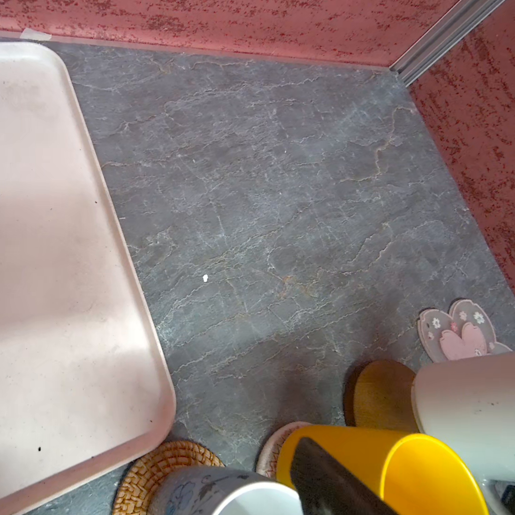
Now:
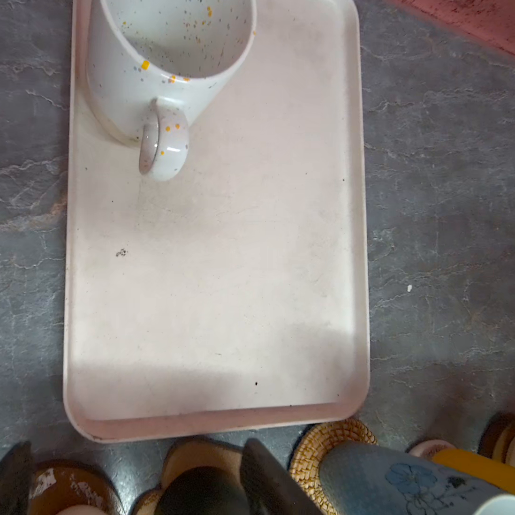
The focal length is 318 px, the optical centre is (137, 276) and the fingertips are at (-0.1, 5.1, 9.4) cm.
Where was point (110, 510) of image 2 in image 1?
out of view
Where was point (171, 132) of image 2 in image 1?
out of view
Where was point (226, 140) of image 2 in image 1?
out of view
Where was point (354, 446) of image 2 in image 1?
[177, 475]
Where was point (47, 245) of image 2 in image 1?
out of view
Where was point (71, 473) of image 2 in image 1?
out of view
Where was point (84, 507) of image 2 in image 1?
out of view
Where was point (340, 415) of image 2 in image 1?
[149, 445]
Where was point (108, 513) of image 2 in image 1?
out of view
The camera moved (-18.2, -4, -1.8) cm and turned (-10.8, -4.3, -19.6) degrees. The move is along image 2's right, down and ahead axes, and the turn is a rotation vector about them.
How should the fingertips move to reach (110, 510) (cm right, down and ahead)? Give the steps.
Match in image 1: out of view, so can't triangulate
Estimated depth ~ 22.6 cm
Right of the camera ~ -1.9 cm
Down from the camera ~ 15.5 cm
Offset = (right, down, depth) - fingertips = (-1.9, 15.5, 22.6) - (-0.1, 5.1, 9.4) = (-1.8, 10.4, 13.2) cm
Between the fingers? no
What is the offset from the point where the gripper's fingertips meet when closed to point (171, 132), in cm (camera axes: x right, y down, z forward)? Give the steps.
Match in image 1: out of view, so can't triangulate
Estimated depth ~ 16.8 cm
Right of the camera ~ 1.8 cm
Down from the camera ~ -7.1 cm
Offset = (right, down, depth) - fingertips = (1.8, -7.1, 16.8) - (-0.1, 5.1, 9.4) = (1.9, -12.2, 7.4) cm
Between the fingers? no
